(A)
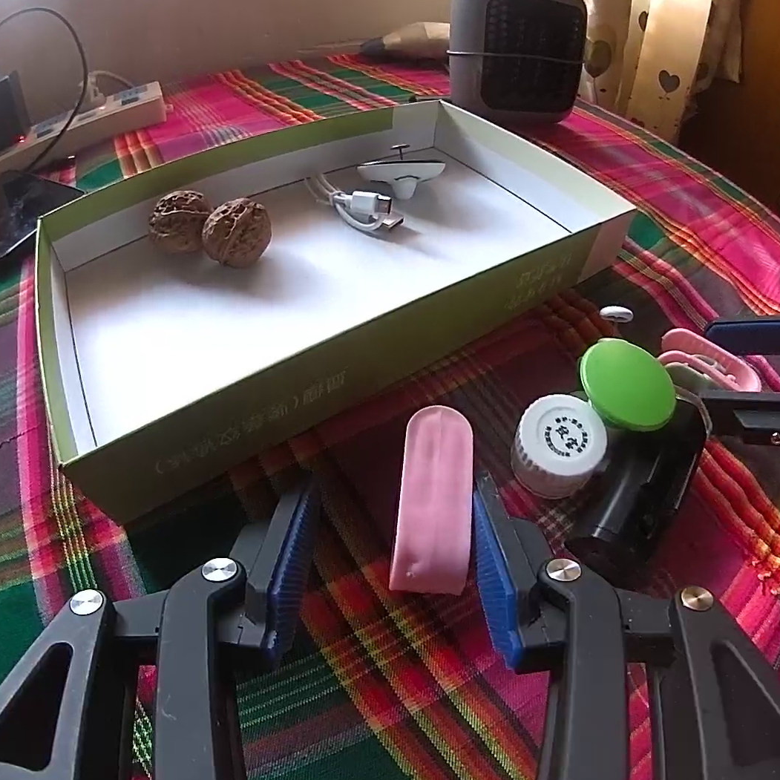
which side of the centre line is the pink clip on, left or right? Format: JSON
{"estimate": "right"}
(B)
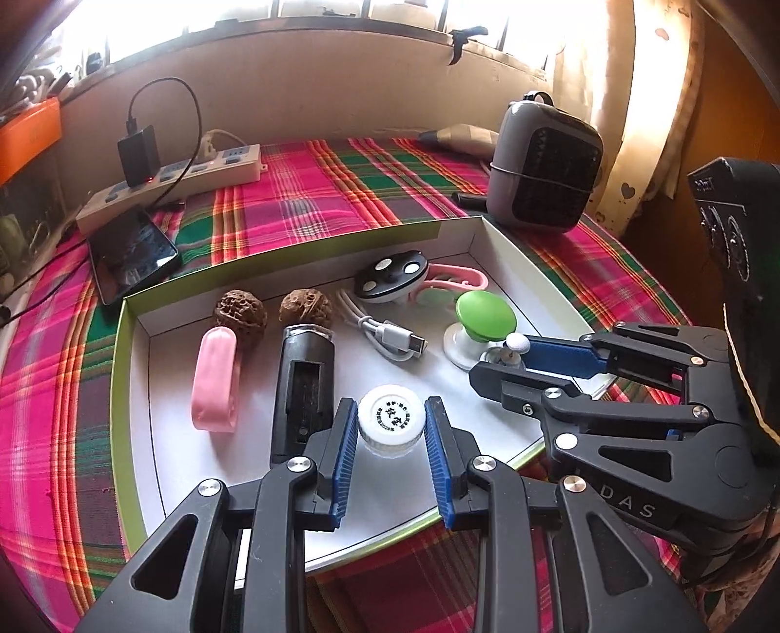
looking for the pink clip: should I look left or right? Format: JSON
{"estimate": "left"}
